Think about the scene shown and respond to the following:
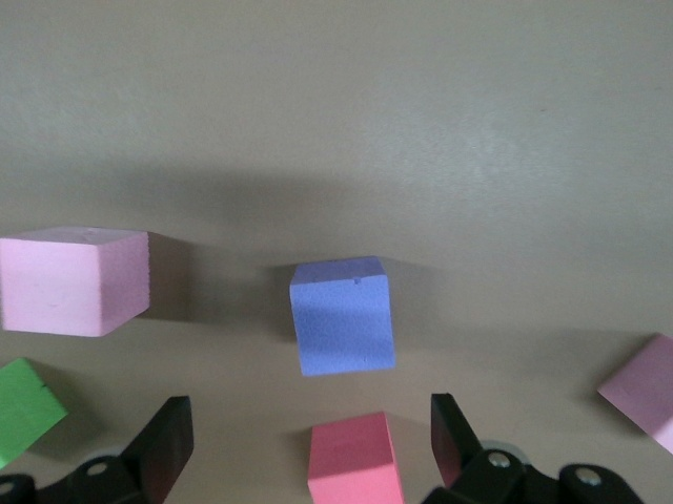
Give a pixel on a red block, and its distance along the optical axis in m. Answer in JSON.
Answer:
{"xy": [355, 462], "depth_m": 0.275}

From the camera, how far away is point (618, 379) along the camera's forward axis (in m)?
0.297

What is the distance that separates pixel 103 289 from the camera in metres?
0.253

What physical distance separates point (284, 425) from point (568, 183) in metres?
0.277

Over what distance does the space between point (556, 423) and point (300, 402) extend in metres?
0.200

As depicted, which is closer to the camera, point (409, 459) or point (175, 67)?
point (175, 67)

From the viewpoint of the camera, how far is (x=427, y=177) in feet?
0.921

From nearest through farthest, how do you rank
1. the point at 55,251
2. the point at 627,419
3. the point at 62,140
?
the point at 55,251
the point at 62,140
the point at 627,419

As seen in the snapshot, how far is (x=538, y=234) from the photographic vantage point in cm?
28.5

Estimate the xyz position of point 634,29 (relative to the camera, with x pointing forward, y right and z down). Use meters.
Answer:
(0.257, 0.188, -0.143)

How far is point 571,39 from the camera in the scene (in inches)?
10.22

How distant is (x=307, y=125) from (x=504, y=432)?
0.275m

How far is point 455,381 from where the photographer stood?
1.015ft

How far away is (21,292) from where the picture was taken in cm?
24.8

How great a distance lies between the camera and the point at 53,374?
0.322 m

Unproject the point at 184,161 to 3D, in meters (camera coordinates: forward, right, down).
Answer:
(0.285, -0.109, -0.065)

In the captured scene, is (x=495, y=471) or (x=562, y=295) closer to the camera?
(x=495, y=471)

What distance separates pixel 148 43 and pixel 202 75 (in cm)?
4.1
